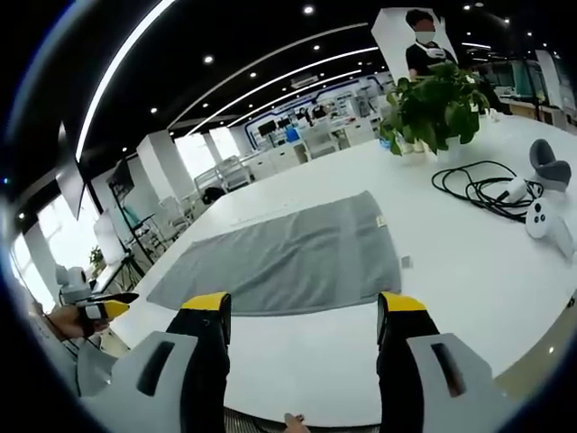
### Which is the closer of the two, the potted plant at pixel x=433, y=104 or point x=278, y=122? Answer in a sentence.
Between the potted plant at pixel x=433, y=104 and point x=278, y=122, the one more in the foreground is the potted plant at pixel x=433, y=104.

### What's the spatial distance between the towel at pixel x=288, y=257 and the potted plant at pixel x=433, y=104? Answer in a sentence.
The distance of the towel at pixel x=288, y=257 from the potted plant at pixel x=433, y=104 is about 0.51 m.

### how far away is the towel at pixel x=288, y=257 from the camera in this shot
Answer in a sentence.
The distance between the lens and the towel at pixel x=288, y=257 is 0.39 m.

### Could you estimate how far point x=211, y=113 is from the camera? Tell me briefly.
Looking through the camera, point x=211, y=113 is about 4.91 m away.

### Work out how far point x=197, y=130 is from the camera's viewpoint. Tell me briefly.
The photo places point x=197, y=130 at a depth of 5.38 m.

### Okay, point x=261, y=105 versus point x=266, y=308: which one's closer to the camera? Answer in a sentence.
Of point x=261, y=105 and point x=266, y=308, nearest the camera position is point x=266, y=308.

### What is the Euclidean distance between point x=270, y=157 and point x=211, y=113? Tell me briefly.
distance from point x=270, y=157 to point x=211, y=113 is roughly 3.71 m

